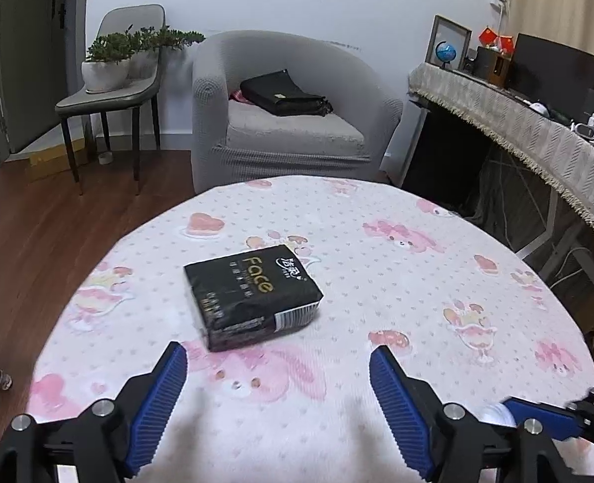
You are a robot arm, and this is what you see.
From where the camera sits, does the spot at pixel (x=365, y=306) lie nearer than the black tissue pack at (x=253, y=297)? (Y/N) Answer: N
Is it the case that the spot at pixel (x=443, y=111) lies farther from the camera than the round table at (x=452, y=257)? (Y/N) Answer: Y
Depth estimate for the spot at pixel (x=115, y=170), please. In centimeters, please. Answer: The spot at pixel (x=115, y=170) sits about 128.3 centimeters away.
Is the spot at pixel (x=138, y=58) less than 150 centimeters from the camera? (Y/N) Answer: Y
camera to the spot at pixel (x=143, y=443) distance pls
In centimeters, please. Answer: It's about 6.2 centimeters away.
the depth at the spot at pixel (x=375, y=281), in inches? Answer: The spot at pixel (x=375, y=281) sits about 9.0 inches away.
